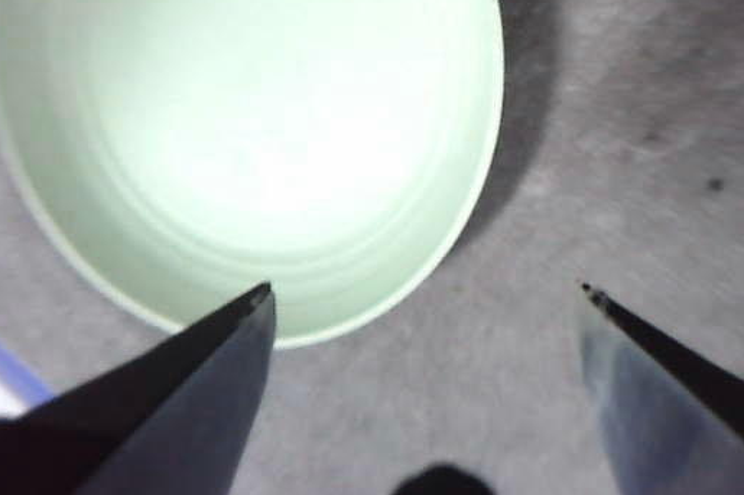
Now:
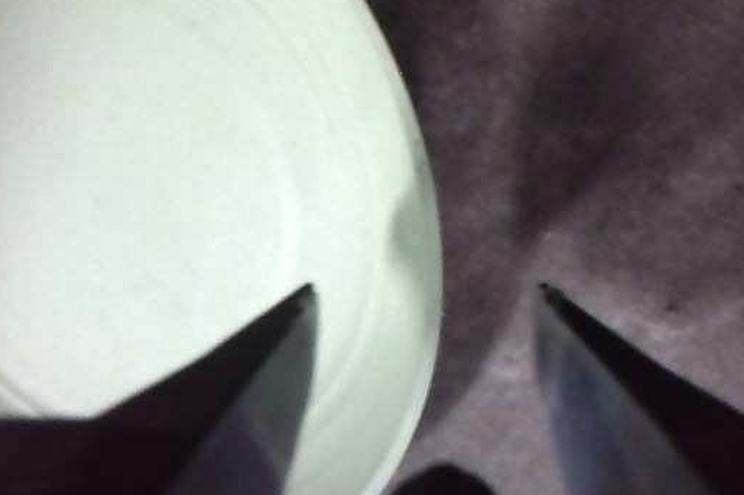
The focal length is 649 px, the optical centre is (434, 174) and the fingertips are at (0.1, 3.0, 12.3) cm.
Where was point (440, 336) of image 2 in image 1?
[489, 166]
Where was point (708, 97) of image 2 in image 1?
out of view
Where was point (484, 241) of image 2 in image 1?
[525, 94]
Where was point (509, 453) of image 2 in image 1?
[532, 252]
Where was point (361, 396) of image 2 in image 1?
[421, 217]
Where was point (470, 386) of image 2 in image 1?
[507, 201]
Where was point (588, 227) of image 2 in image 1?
[597, 81]
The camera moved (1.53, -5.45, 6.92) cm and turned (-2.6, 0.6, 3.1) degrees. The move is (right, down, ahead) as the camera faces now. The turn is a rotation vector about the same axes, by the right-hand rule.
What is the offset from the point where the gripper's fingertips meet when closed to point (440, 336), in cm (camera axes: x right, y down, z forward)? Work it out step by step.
Match in image 1: (489, 166)
Lens distortion: small
With the camera's turn undone = (489, 166) rotated by (2.6, -0.6, -3.1) degrees = (481, 134)
Parallax in y = 134 − 336 = -202 px
Pixels from centre = 134 − 174 = -40 px
Depth = (focal length × move down − pixels from centre × move ahead) ÷ parallax = (649 × (-5.45) − (-40) × 6.92) ÷ (-202) = (-3537.05 − (-276.8)) ÷ (-202) = -3260.25 ÷ (-202) = 16.1 cm
Right of the camera = (x − centre x) × depth ÷ focal length = (440 − 434) × 16.1 ÷ 649 = 0.1 cm
Down from the camera = (y − centre y) × depth ÷ focal length = (336 − 174) × 16.1 ÷ 649 = 4.0 cm
From the fingertips = (right, down, depth) − fingertips = (0.1, 4.0, 16.1) − (0.1, 3.0, 12.3) = (0.0, 1.0, 3.8) cm
Would closing now pinch that exact spot? no
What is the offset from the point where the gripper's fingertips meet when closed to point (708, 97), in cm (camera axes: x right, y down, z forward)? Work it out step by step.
Match in image 1: out of view, so can't triangulate
Depth by eye ≈ 12.9 cm
Right of the camera = (x − centre x) × depth ÷ focal length = (708 − 434) × 12.9 ÷ 649 = 5.4 cm
Down from the camera = (y − centre y) × depth ÷ focal length = (97 − 174) × 12.9 ÷ 649 = -1.5 cm
From the fingertips = (right, down, depth) − fingertips = (5.4, -1.5, 12.9) − (0.1, 3.0, 12.3) = (5.3, -4.5, 0.6) cm
Would closing now pinch that exact spot? no
